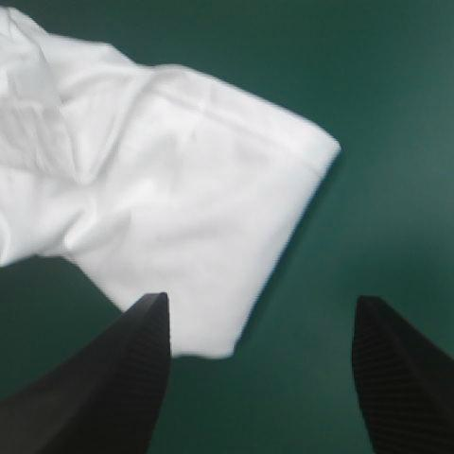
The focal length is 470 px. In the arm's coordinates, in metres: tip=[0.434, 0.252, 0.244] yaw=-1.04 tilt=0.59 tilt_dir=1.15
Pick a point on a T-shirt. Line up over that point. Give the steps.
T-shirt: pixel (145, 199)
Where the gripper would land: (354, 291)
Error right in the image ≈ -0.128 m
Error up in the image ≈ 0.053 m
Image right, in the arm's axes = (cos(yaw), sin(yaw)) = (cos(-1.04), sin(-1.04)) = (0.506, -0.862)
Image up, in the arm's axes = (-sin(yaw), cos(yaw)) = (0.862, 0.506)
Move = error right * image right + error up * image up = -0.128 * (0.506, -0.862) + 0.053 * (0.862, 0.506) = (-0.019, 0.137) m
Goal = tip + move = (0.434, 0.252) + (-0.019, 0.137) = (0.415, 0.389) m
Distance to move = sqrt((-0.019)^2 + 0.137^2) = 0.138 m
Already lined up (within 0.02 m)? 0.138 >= 0.02, so no
